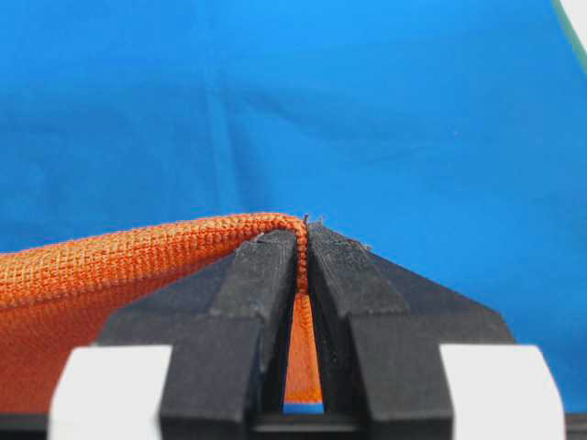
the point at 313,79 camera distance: 38.6 centimetres
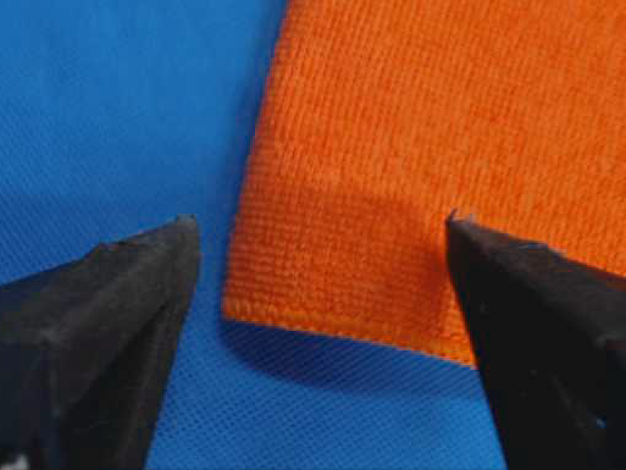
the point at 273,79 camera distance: 17.5 centimetres
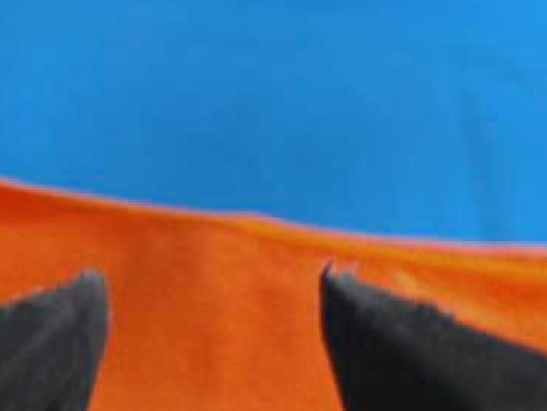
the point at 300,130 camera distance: 46.5 centimetres
